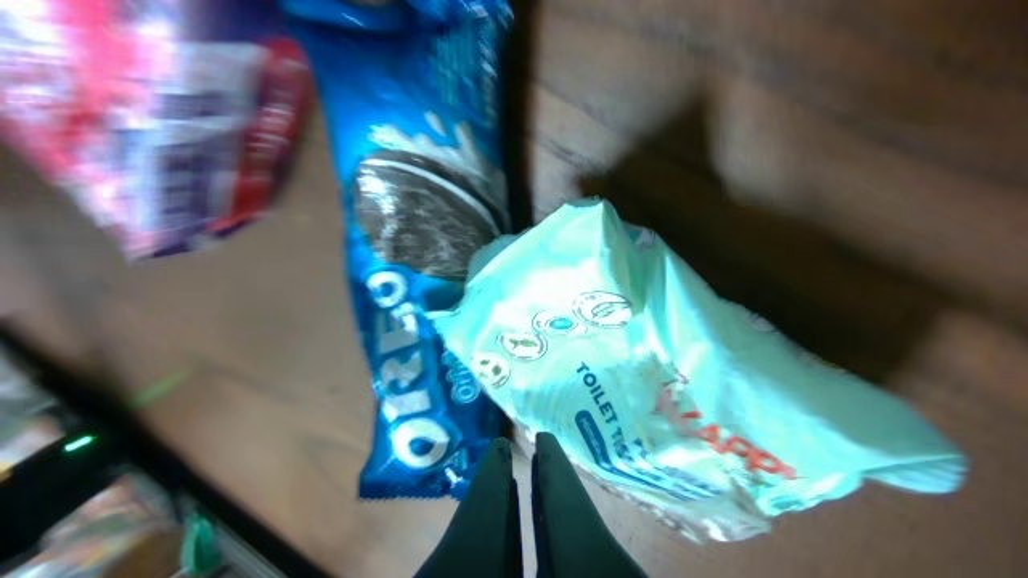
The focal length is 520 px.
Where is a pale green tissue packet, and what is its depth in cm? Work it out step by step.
Position in the image: (675, 419)
Edge pixels: (473, 255), (835, 499)
Size in the image = √((835 - 473)² + (499 - 255)²) = 437 px
True size ≈ 10.6 cm
Distance from the camera = focal length × true size / size in the image = 520 × 10.6 / 437 = 12.6 cm
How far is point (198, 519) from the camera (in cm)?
48.1
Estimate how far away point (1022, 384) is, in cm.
11.7
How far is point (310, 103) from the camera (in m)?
0.191
